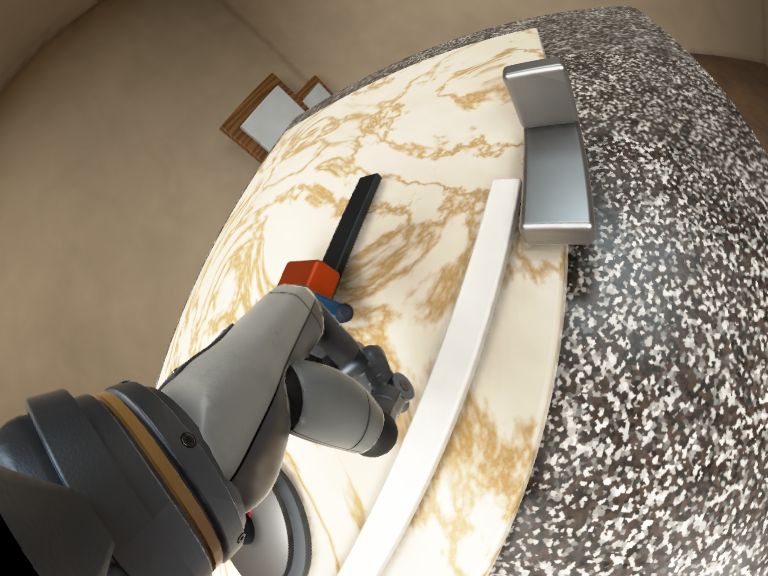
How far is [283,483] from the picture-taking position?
234 millimetres

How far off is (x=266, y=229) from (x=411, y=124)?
0.33m

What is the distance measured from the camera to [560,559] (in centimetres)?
12.1

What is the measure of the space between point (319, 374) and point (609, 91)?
0.49m

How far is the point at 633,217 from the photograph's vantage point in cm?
20.2

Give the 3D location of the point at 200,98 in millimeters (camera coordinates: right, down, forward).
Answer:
(-1452, -1499, 1681)

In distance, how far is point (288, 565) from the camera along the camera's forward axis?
178 millimetres

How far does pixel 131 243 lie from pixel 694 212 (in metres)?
2.38

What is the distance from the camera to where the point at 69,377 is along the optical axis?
107.0 centimetres

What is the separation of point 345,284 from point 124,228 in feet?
6.70

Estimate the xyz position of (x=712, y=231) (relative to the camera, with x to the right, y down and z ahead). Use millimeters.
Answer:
(297, -51, 143)

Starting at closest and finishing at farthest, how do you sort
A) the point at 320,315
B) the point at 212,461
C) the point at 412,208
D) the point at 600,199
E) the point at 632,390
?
the point at 212,461, the point at 320,315, the point at 632,390, the point at 600,199, the point at 412,208

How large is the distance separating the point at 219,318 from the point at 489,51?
28.53 inches

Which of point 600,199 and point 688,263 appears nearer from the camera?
point 688,263

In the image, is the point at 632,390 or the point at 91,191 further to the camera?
the point at 91,191

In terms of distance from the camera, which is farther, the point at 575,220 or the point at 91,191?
the point at 91,191

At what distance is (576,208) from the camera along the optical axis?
17.7cm

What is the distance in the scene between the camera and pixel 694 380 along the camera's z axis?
12.3cm

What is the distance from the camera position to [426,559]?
0.478 feet

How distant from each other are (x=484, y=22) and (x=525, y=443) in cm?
250.7

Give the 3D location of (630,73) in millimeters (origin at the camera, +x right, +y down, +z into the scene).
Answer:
(377, -328, 251)

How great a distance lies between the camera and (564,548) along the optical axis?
12.5 centimetres

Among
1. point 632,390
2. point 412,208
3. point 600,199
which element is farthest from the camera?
point 412,208
